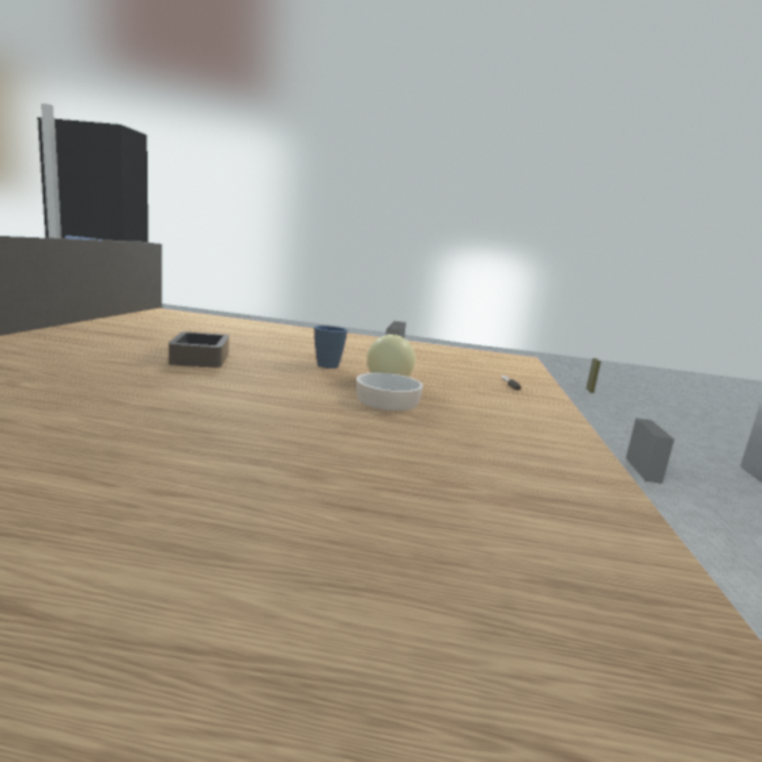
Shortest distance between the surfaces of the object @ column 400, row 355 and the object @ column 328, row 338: 53 mm
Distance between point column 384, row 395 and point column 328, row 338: 182 mm
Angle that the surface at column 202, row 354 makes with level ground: 90°
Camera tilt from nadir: 75°
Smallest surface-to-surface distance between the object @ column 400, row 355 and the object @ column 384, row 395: 9 mm
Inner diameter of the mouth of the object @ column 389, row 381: 74 mm
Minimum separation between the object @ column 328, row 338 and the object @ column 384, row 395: 107 mm
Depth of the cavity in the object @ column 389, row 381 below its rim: 19 mm
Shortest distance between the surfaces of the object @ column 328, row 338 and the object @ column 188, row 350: 123 mm
